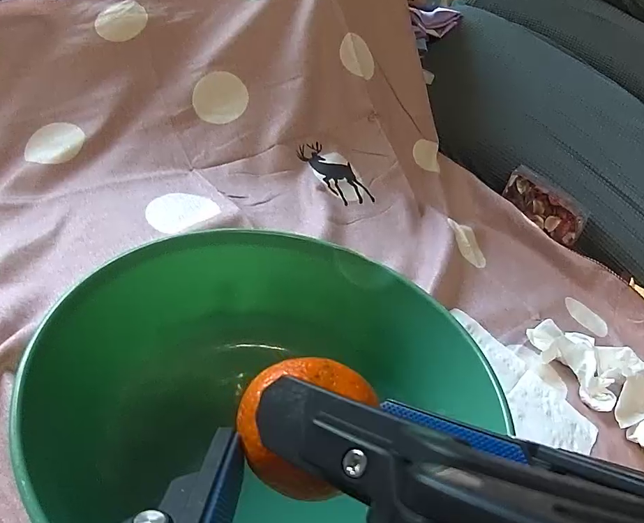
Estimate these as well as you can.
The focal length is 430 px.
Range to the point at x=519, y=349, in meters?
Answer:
It's 0.346 meters away.
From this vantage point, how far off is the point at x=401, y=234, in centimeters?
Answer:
Roughly 45.7 centimeters from the viewpoint.
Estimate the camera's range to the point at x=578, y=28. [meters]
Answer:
I'd estimate 0.634 meters.
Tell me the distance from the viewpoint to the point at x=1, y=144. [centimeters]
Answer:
The depth is 34.1 centimeters.
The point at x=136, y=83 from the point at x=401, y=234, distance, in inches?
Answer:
Somewhere around 13.9 inches.
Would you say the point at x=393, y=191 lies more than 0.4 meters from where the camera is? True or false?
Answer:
true
